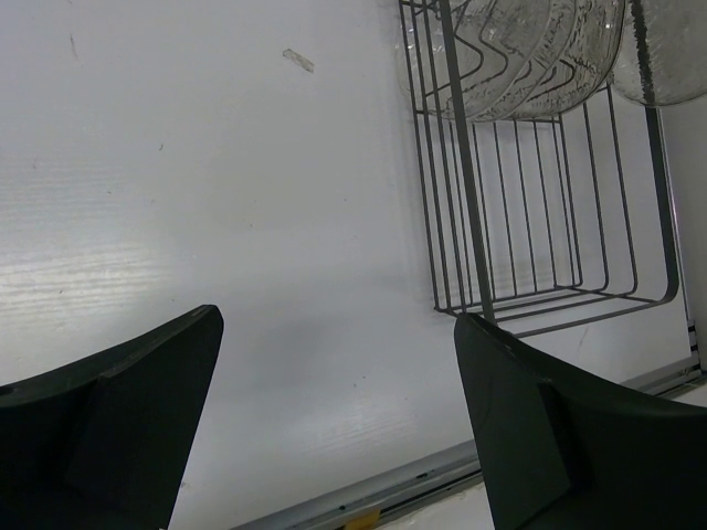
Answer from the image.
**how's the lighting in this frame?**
It's fairly dim and uneven, with a soft glare on the left side of the white surface.

**Compute the norm of the vector from the point at pixel (298,60) to the rack at pixel (552,298). No need to be exact.**
Best guess: 38 centimetres.

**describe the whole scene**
Two black gripper fingers come in from the bottom corners over a mostly bare white surface with a few small marks. A dark wire rack sits at the upper right with clear, textured glass dishes in its top part. A grey metal rail or track runs diagonally along the lower right edge of the surface.

**In this picture, how far from the camera is the surface at (481,336)? No need to be exact.**
I'd say 12 centimetres.

**Not the pixel distance, the real one: how far is the plates at pixel (519,55) from the surface at (630,234)? No need to be exact.**
My estimate is 34 centimetres.

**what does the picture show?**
A wrist-camera view of a white surface with a dark wire rack holding clear glass dishes at the upper right and two black gripper fingers at the bottom.

**the depth at the rack at pixel (552,298)? No need to be exact.**
I'd say 50 centimetres.

